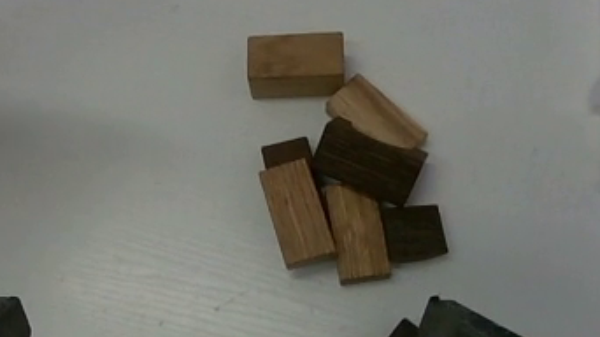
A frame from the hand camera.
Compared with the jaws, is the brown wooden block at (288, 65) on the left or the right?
right
